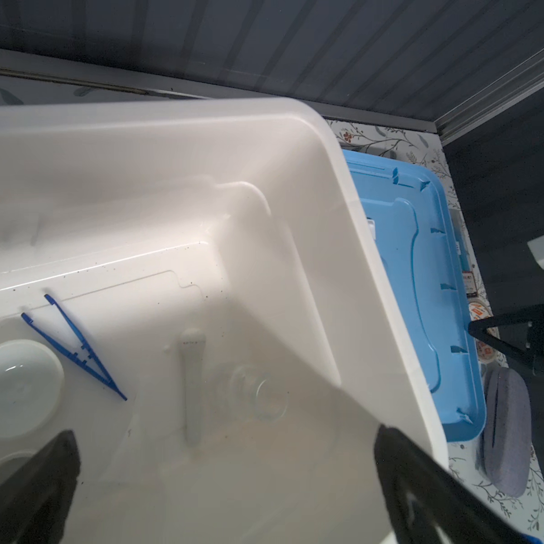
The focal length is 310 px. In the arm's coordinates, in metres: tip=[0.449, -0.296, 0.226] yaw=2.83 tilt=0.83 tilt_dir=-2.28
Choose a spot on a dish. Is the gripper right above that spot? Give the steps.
Dish: at (11, 389)
Spot straight below the gripper: (136, 396)
Error right in the image ≈ -0.092 m
Error up in the image ≈ 0.009 m
Image right, in the arm's axes = (cos(yaw), sin(yaw)) = (cos(2.83), sin(2.83)) = (-0.952, 0.307)
Image up, in the arm's axes = (-sin(yaw), cos(yaw)) = (-0.307, -0.952)
Move = error right · image right + error up · image up = -0.092 · (-0.952, 0.307) + 0.009 · (-0.307, -0.952) = (0.085, -0.037) m
New position = tip + move = (0.449, -0.296) + (0.085, -0.037) = (0.534, -0.333) m
Distance to move = √(0.085² + (-0.037)²) = 0.093 m
Lined up (within 0.02 m)? 0.093 ≥ 0.02, so no
